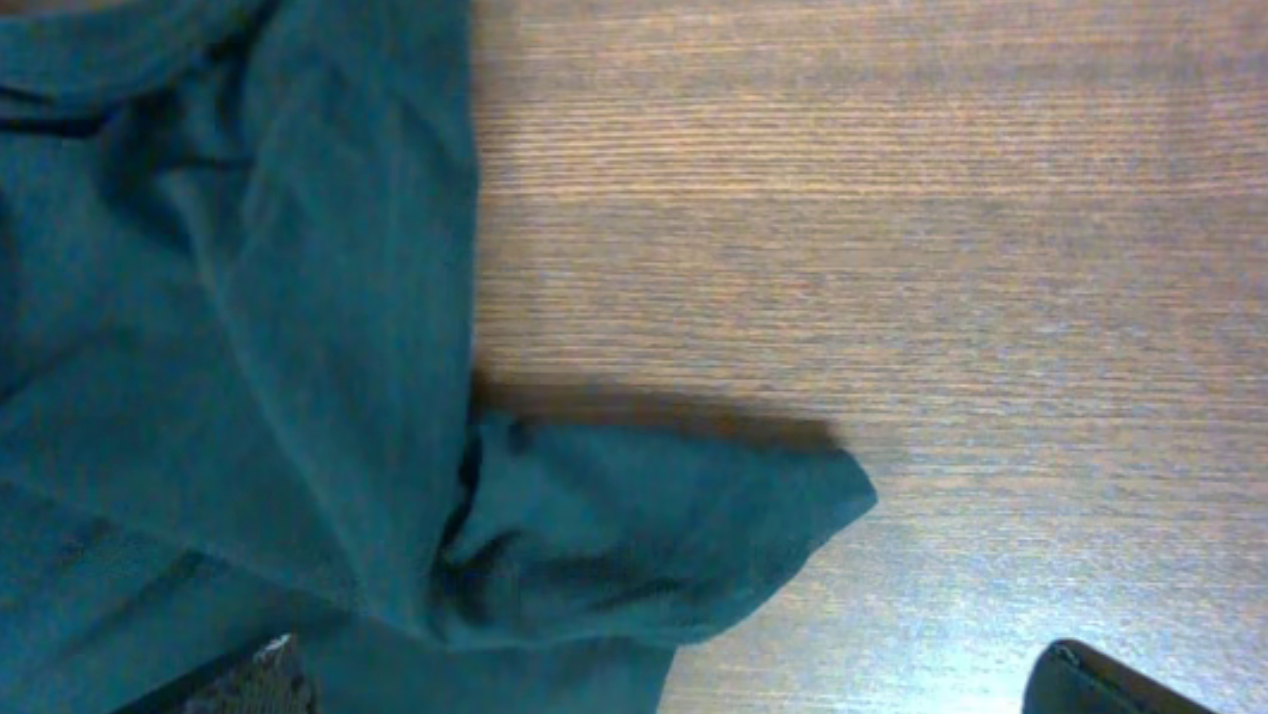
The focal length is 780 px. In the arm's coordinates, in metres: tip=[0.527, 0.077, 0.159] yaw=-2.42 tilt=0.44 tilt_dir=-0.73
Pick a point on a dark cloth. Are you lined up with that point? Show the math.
Dark cloth: at (213, 476)
Going straight down, the gripper lands at: (695, 504)
Gap right in the image: about -0.168 m
Gap up in the image: about 0.006 m
Image right, in the arm's axes = (cos(yaw), sin(yaw)) = (cos(-2.42), sin(-2.42)) = (-0.751, -0.661)
Image up, in the arm's axes = (-sin(yaw), cos(yaw)) = (0.661, -0.751)
Move = gap right * image right + gap up * image up = -0.168 * (-0.751, -0.661) + 0.006 * (0.661, -0.751) = (0.130, 0.107) m
Target = tip + move = (0.527, 0.077) + (0.130, 0.107) = (0.657, 0.184) m
Length of the move = sqrt(0.130^2 + 0.107^2) = 0.168 m
Lined up (within 0.02 m)? 0.168 >= 0.02, so no
